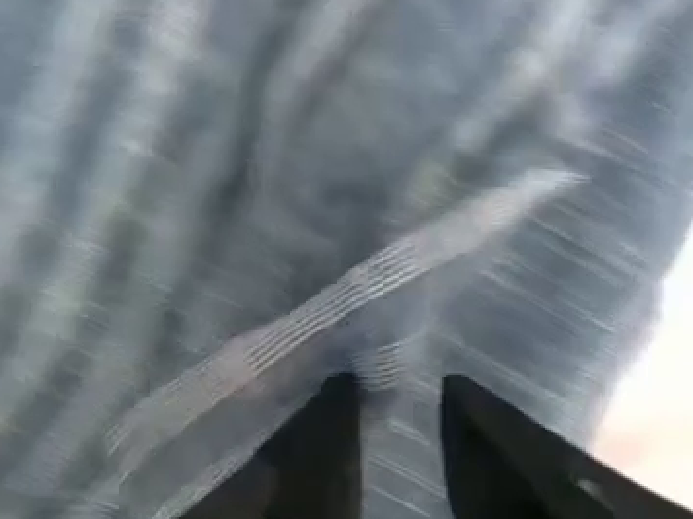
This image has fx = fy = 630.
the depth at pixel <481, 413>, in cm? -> Around 8.7 cm
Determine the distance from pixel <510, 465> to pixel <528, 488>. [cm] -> Around 0.5 cm
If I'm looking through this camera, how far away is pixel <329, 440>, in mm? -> Around 78 mm
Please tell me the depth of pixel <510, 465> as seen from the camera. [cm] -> Around 7.0 cm
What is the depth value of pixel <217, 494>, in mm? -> Around 64 mm
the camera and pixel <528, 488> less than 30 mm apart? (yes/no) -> No
